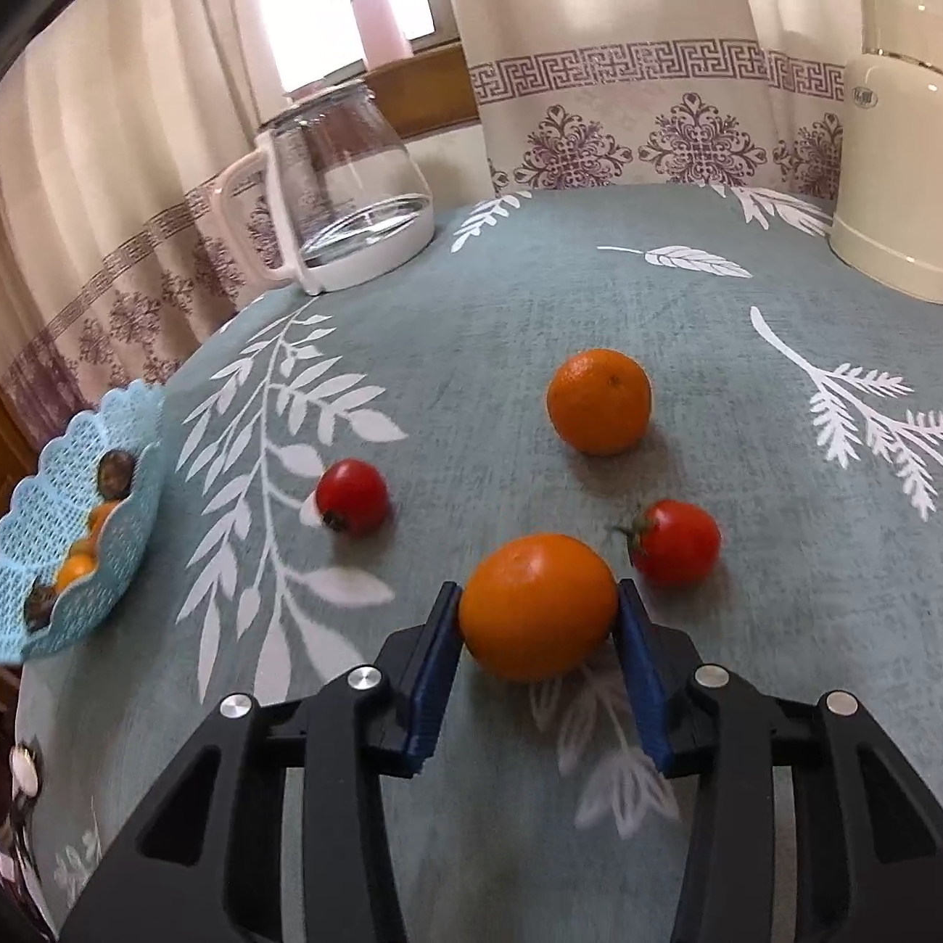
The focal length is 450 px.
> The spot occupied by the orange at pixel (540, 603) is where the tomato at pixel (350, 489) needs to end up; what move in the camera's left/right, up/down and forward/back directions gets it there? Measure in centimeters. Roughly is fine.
7 cm right, 2 cm down, 6 cm back
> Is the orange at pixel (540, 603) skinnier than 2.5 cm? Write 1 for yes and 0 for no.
0
